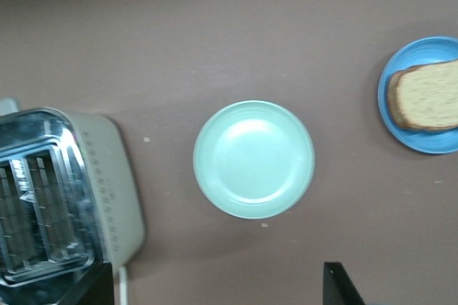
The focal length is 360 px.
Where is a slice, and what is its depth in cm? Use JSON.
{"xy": [440, 95], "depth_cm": 56.8}
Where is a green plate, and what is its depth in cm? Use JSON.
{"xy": [254, 152], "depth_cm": 61.1}
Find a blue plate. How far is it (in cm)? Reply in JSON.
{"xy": [434, 49], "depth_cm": 61.1}
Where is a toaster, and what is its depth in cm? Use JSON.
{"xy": [50, 193], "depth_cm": 46.8}
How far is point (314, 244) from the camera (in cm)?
61.9
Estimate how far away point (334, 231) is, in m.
0.619
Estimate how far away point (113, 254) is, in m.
0.457
